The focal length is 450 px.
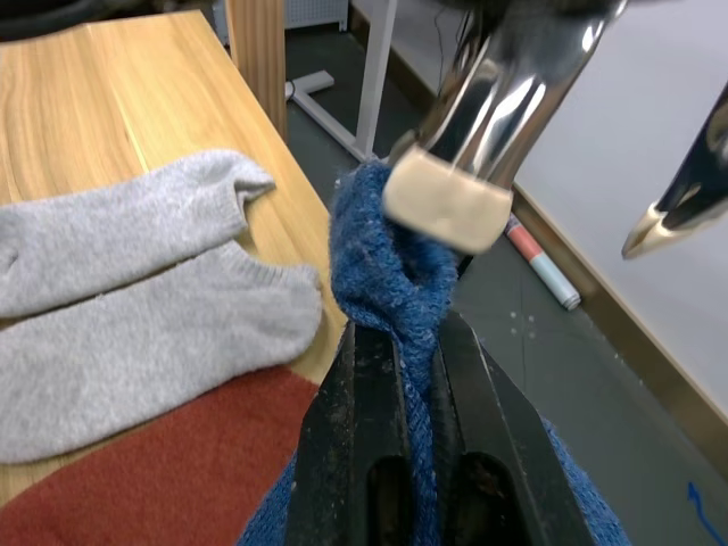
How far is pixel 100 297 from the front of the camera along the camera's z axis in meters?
0.24

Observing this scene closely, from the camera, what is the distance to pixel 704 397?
916mm

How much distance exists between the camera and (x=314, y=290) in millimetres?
260

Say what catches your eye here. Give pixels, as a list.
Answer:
- shiny metal clip (482, 125)

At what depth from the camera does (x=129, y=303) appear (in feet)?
0.78

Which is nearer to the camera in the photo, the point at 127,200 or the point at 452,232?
the point at 452,232

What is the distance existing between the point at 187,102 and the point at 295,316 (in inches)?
9.50

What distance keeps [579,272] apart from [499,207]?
1151mm

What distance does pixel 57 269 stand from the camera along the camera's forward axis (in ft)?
0.79

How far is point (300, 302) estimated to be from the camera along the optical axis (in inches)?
10.01

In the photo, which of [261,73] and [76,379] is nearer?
[76,379]

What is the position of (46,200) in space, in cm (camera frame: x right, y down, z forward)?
(-19.6, -4.3, 26.8)

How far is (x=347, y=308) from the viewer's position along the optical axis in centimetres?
7.9

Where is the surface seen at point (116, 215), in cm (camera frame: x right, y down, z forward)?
(-15.6, -3.4, 27.5)

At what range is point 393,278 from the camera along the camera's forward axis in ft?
0.25

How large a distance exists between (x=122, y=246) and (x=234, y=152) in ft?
0.35

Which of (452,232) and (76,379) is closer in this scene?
(452,232)

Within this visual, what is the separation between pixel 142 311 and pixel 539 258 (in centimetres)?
109.8
